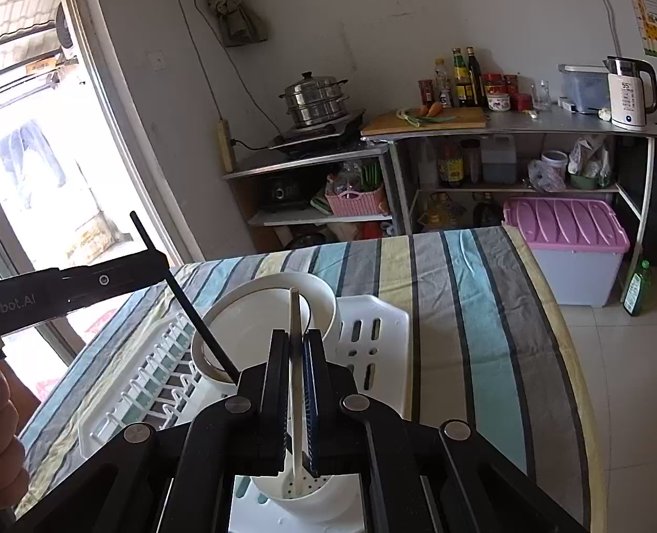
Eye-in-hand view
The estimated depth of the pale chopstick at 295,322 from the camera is 124 mm.
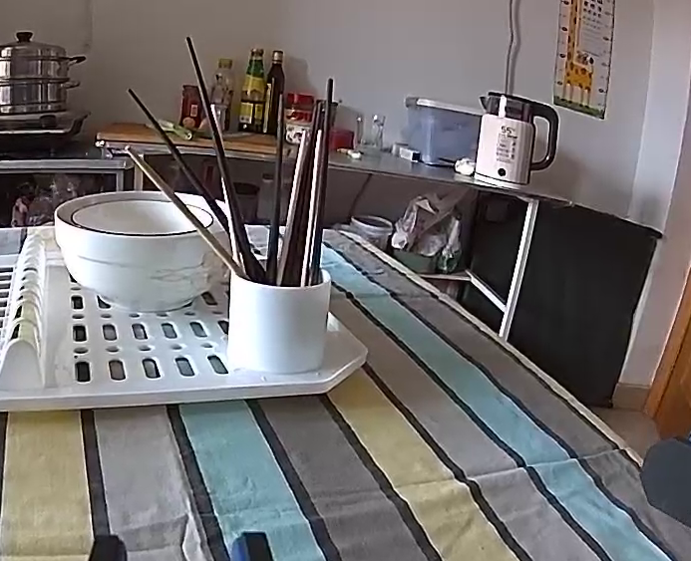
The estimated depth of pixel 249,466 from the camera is 316 mm.
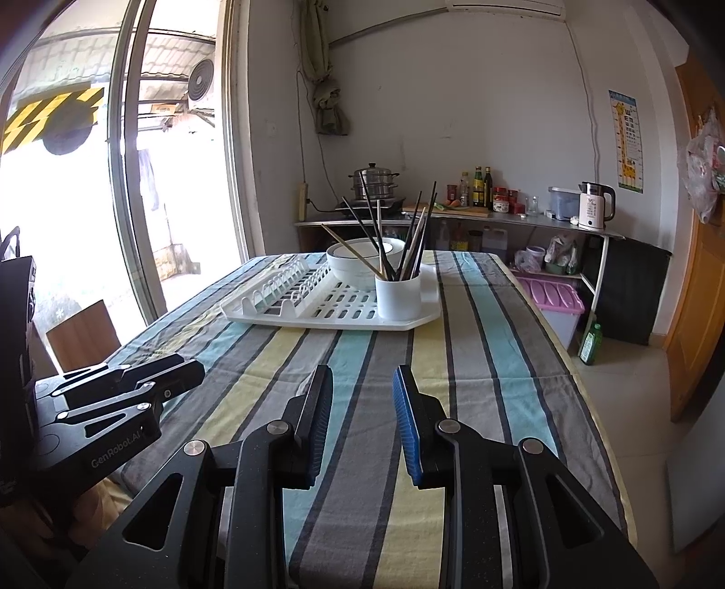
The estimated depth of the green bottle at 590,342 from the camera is 1121 mm.
